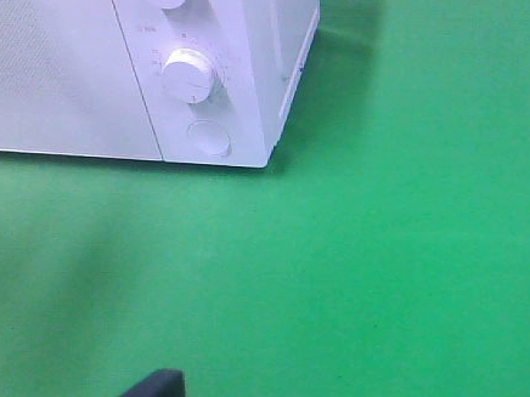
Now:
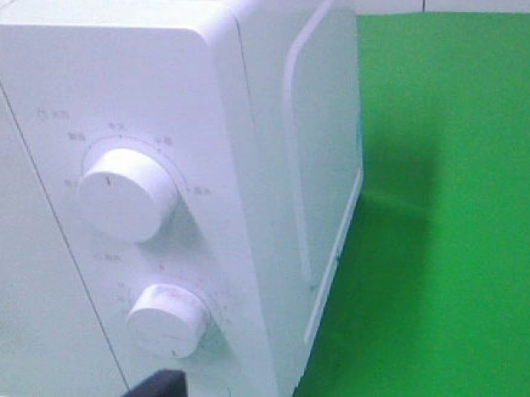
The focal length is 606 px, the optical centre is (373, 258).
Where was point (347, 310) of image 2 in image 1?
[309, 107]
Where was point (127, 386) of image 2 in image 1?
[156, 137]
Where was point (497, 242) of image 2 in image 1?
[426, 63]
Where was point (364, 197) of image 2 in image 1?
[321, 30]
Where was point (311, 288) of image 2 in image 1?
[283, 78]
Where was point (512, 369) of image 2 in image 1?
[428, 143]
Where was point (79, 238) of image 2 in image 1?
[127, 12]
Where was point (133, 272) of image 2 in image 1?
[163, 39]
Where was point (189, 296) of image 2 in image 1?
[202, 57]
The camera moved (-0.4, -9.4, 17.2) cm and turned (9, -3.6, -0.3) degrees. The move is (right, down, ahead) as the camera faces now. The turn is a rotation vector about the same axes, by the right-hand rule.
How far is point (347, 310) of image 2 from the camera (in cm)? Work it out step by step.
In image 1: (309, 107)
Lens distortion: small
Corrected for the turn = (309, 107) rotated by (-9, 3.6, 0.3) degrees = (349, 205)
Shift in y = 205 - 310 = -105 px
Pixels from centre = 205 - 258 = -53 px
Depth = (focal length × move down - pixels from centre × move ahead) / shift = (606 × (-9.4) - (-53) × 17.2) / (-105) = (-5696.4 - (-911.6)) / (-105) = -4784.8 / (-105) = 45.6 cm
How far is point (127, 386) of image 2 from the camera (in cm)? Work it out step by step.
In image 1: (156, 137)
Lens distortion: small
Corrected for the turn = (156, 137) rotated by (-9, 3.6, 0.3) degrees = (202, 234)
Shift in y = 234 - 386 = -152 px
Pixels from centre = 234 - 258 = -24 px
Depth = (focal length × move down - pixels from centre × move ahead) / shift = (606 × (-9.4) - (-24) × 17.2) / (-152) = (-5696.4 - (-412.8)) / (-152) = -5283.6 / (-152) = 34.8 cm
